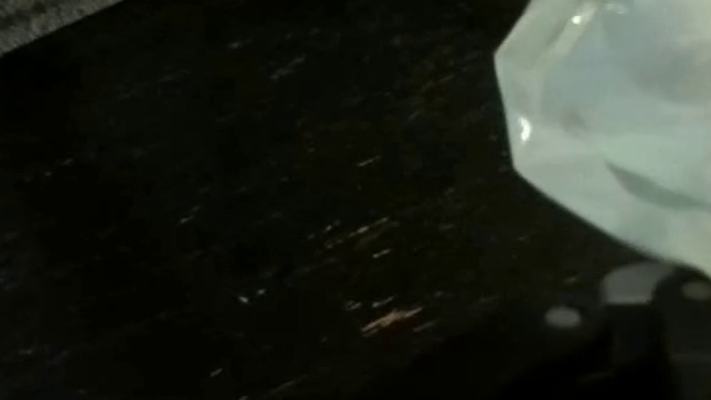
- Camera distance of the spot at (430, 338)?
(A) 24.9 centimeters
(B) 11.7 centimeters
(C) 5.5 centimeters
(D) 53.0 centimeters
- D
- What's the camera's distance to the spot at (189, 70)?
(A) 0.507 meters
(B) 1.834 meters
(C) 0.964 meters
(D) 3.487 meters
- A
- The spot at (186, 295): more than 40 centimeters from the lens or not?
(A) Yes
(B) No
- A
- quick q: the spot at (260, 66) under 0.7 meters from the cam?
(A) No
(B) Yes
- B
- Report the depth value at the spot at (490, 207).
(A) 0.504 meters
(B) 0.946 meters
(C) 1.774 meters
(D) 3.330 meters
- A
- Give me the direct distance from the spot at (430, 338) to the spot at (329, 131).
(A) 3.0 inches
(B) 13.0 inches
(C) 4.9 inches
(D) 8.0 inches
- C
